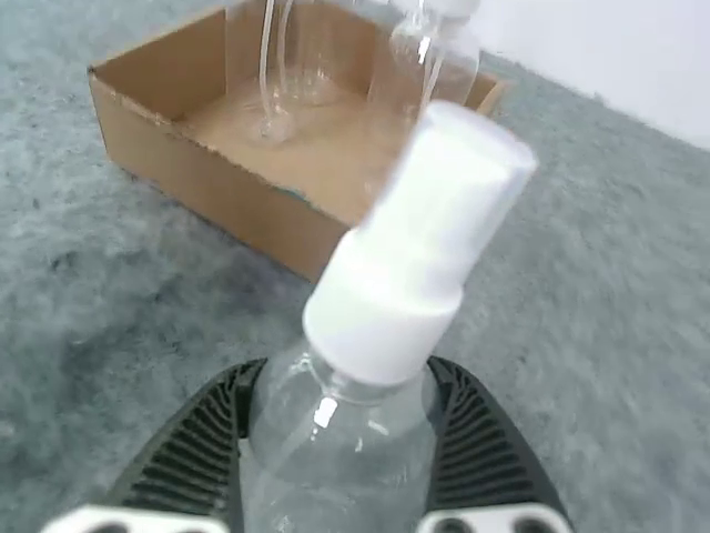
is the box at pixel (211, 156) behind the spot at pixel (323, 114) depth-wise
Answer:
No
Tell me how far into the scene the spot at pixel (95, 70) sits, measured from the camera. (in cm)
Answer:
Approx. 23.9 cm
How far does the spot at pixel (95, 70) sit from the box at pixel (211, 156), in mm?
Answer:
Approx. 77 mm
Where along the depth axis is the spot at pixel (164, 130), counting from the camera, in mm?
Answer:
Approx. 224 mm
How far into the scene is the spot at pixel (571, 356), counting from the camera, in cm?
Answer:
Approx. 22.1 cm
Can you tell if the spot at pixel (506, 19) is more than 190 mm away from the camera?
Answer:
Yes
